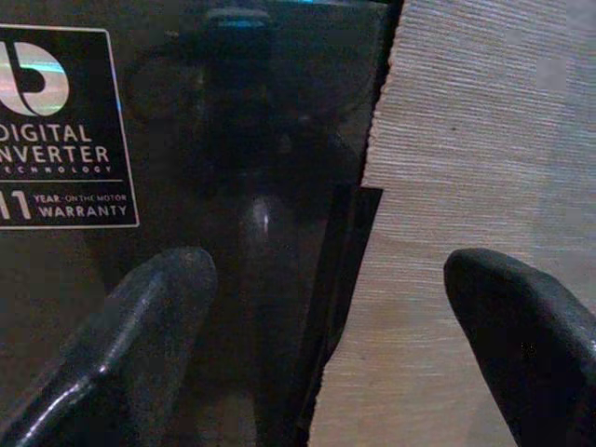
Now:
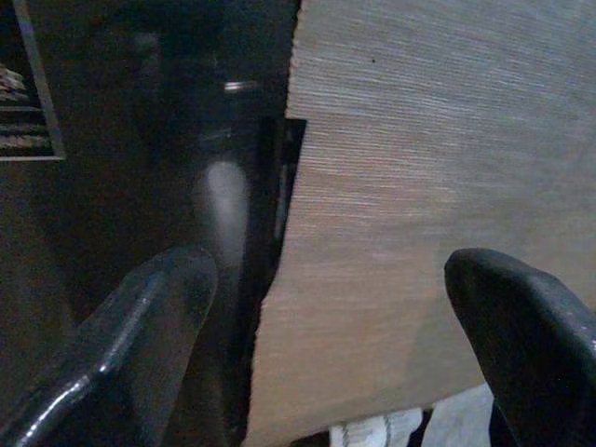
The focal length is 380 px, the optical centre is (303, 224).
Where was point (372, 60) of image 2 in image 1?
[453, 128]
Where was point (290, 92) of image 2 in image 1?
[367, 162]
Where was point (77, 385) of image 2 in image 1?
on the gripper
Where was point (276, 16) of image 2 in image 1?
[358, 89]
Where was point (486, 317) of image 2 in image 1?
on the gripper
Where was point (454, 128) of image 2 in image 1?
[535, 192]
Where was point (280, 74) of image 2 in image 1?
[359, 145]
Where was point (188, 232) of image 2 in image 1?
[255, 298]
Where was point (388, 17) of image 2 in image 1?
[472, 86]
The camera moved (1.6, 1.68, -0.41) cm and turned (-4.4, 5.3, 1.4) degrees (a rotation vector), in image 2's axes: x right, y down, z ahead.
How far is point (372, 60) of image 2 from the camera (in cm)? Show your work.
Match in image 1: (453, 128)
Lens distortion: small
Without the rotation = (453, 128) rotated by (4.4, -5.3, -1.4) degrees = (414, 97)
Parallax in x = 414 - 372 = 42 px
Pixels from centre = 414 - 303 = 111 px
Depth = (focal length · move right - pixels from centre · move ahead) / parallax = (380 · 1.6 - 111 · (-0.41)) / 42 = (608 - (-45.51)) / 42 = 653.51 / 42 = 15.6 cm
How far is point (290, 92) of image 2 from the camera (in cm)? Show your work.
Match in image 1: (367, 162)
Lens distortion: small
Without the rotation = (367, 162) rotated by (4.4, -5.3, -1.4) degrees = (330, 131)
Parallax in x = 330 - 290 = 40 px
Pixels from centre = 330 - 303 = 27 px
Depth = (focal length · move right - pixels from centre · move ahead) / parallax = (380 · 1.6 - 27 · (-0.41)) / 40 = (608 - (-11.07)) / 40 = 619.07 / 40 = 15.5 cm
